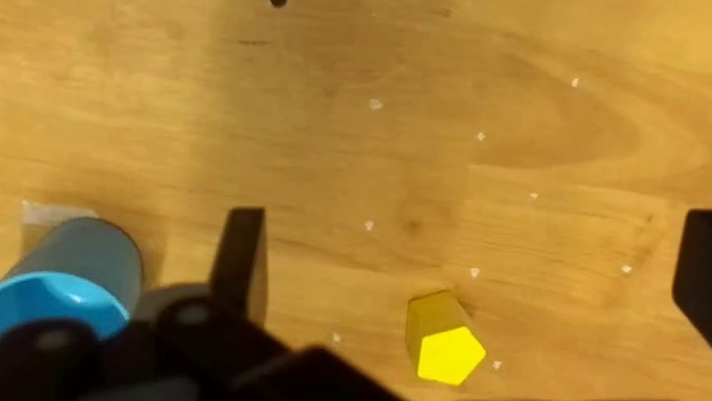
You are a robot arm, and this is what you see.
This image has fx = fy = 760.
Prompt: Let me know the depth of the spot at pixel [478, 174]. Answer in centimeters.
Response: 44.5 cm

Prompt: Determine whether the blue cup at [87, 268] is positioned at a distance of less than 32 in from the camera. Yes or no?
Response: Yes

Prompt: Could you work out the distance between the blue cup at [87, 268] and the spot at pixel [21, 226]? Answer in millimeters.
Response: 84 mm

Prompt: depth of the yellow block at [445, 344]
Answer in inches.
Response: 17.8 in

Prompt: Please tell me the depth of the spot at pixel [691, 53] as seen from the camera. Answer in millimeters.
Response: 432 mm

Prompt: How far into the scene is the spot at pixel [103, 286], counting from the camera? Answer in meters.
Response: 0.359 m

